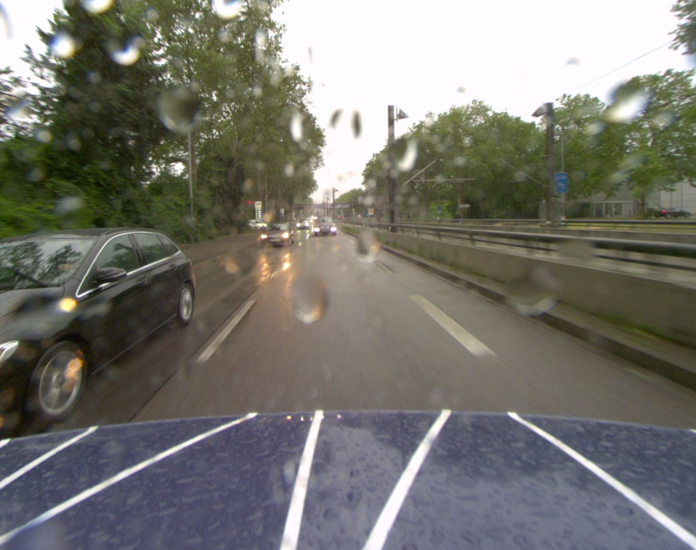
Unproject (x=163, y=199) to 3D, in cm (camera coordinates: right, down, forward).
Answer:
(-1155, -469, 2215)

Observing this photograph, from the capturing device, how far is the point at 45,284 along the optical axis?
4573 millimetres

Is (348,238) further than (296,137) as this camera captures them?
No

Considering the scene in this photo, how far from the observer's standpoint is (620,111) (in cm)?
4653

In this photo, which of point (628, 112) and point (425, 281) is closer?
point (425, 281)

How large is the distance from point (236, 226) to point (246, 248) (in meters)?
16.1

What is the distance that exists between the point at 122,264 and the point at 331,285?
5.56 m

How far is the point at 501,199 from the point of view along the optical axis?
71.3 meters

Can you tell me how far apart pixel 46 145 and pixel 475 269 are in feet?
48.7

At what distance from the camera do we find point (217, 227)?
32.9m

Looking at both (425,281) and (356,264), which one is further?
(356,264)

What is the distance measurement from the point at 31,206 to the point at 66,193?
3.59ft

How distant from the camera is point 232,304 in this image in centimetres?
758

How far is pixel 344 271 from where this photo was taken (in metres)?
11.4

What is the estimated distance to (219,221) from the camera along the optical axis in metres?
32.8

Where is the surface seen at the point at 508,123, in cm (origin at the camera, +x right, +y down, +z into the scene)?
(2595, -2477, 6077)

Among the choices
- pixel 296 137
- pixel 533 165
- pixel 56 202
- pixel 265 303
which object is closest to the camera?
pixel 265 303

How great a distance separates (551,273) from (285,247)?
54.3ft

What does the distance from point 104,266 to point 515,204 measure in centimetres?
7487

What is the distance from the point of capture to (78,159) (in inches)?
520

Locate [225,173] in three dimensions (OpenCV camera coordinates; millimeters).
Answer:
(-10924, -8918, 31578)

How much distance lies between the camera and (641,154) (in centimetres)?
3816

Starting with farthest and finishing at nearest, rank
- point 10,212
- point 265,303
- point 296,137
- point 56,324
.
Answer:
point 296,137, point 10,212, point 265,303, point 56,324
